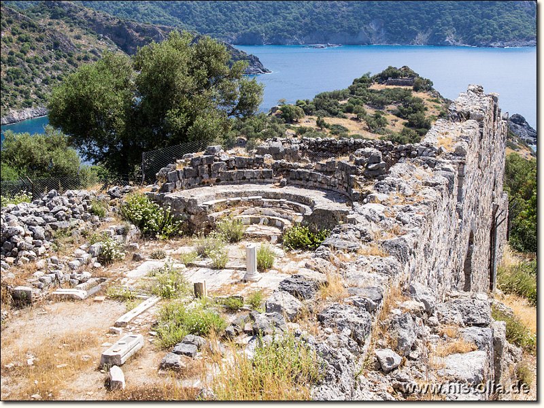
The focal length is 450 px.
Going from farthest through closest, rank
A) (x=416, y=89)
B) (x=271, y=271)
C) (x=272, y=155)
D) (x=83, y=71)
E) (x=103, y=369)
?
(x=416, y=89)
(x=83, y=71)
(x=272, y=155)
(x=271, y=271)
(x=103, y=369)

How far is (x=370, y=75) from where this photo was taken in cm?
6975

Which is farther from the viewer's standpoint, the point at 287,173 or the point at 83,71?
the point at 83,71

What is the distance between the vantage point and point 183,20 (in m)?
63.3

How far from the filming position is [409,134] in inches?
1738

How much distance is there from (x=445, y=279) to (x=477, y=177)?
240 inches

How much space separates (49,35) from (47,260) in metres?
53.8

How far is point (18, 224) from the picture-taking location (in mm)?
10711

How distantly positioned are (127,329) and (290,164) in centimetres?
939

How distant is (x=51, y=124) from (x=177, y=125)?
763cm

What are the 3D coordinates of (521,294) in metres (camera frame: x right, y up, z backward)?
(9.93, -3.58, -17.72)

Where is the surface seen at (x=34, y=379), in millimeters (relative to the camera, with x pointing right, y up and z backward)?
(-3232, -2381, -6066)

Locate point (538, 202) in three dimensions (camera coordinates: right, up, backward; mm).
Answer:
(6269, 40, -10477)

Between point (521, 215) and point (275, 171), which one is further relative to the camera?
point (521, 215)

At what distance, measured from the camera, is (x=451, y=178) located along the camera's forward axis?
9719 mm

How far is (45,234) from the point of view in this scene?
1114cm

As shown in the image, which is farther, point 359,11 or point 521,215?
point 359,11

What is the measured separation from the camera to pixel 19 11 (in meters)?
60.7

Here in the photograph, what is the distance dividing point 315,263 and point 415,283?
1.34 meters

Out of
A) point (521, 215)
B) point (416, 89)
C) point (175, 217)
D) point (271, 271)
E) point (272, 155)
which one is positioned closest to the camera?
point (271, 271)

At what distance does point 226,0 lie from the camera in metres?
75.1

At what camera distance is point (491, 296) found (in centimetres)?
1533

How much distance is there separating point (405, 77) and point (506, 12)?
929 inches
